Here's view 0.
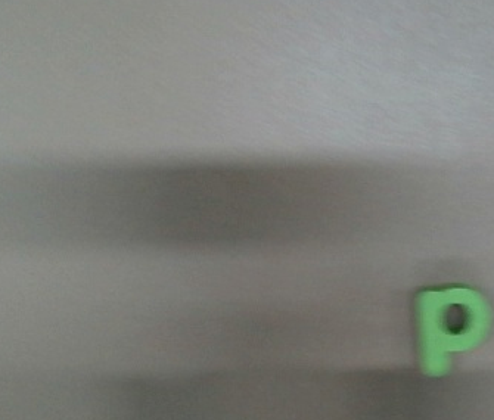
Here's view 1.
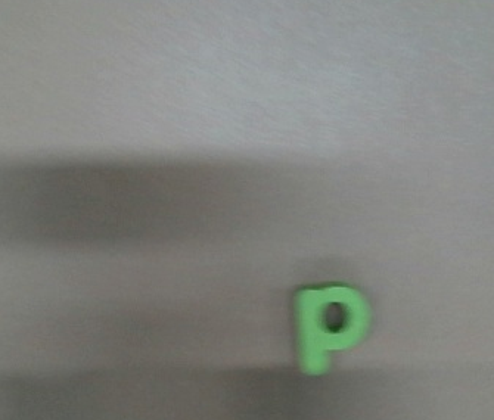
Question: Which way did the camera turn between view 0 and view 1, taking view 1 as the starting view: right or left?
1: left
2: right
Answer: 1: left

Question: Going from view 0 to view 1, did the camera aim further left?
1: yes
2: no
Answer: 2: no

